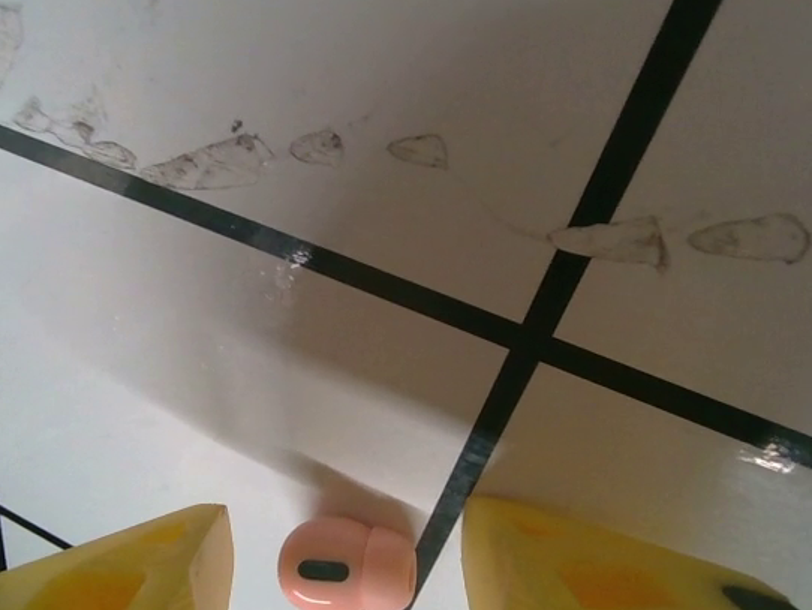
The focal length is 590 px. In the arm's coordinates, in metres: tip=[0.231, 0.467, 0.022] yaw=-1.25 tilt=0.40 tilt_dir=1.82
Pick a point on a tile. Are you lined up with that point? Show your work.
Tile: pixel (213, 165)
Going straight down, the gripper lands at: (350, 522)
Error right in the picture ≈ -0.020 m
Error up in the picture ≈ 0.055 m
Picture right, in the arm's axes = (cos(yaw), sin(yaw)) = (cos(-1.25), sin(-1.25)) = (0.315, -0.949)
Picture up, in the arm's axes = (-sin(yaw), cos(yaw)) = (0.949, 0.315)
Move = error right * picture right + error up * picture up = -0.020 * (0.315, -0.949) + 0.055 * (0.949, 0.315) = (0.046, 0.036) m
New position = tip + move = (0.231, 0.467) + (0.046, 0.036) = (0.277, 0.503) m
Length of the move = sqrt(0.046^2 + 0.036^2) = 0.058 m
Lined up (within 0.02 m)? 0.058 >= 0.02, so no
